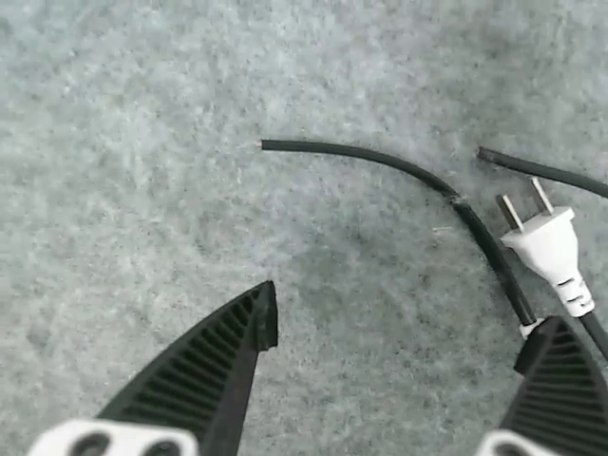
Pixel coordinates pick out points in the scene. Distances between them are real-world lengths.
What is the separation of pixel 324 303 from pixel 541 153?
10.1 cm

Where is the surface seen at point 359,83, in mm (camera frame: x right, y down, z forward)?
(17, -53, 156)

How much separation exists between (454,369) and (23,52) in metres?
0.187

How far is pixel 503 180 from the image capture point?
0.163 meters

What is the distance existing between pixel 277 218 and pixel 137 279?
5.2 cm

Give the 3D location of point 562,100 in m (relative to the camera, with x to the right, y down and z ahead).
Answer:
(0.096, -0.049, 0.166)

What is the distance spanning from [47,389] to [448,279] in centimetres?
14.6

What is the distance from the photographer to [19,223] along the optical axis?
0.142m

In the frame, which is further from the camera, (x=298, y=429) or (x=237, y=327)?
(x=298, y=429)

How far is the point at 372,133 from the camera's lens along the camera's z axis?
6.16 inches

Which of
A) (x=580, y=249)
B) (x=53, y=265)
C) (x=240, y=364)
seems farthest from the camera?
(x=580, y=249)

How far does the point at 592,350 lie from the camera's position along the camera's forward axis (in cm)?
16.8

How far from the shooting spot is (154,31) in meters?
0.146

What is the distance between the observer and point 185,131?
0.148 meters

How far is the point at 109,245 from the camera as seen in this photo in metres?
0.146

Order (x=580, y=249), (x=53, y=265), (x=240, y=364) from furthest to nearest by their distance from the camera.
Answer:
(x=580, y=249)
(x=53, y=265)
(x=240, y=364)

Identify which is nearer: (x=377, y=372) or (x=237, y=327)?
(x=237, y=327)

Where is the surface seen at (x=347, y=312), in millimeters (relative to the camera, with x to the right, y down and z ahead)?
(13, 31, 156)

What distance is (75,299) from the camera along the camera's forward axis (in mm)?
145

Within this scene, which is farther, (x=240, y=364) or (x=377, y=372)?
(x=377, y=372)

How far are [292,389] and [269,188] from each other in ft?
0.238

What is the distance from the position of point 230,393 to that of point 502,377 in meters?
0.118

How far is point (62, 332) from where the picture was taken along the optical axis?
144mm
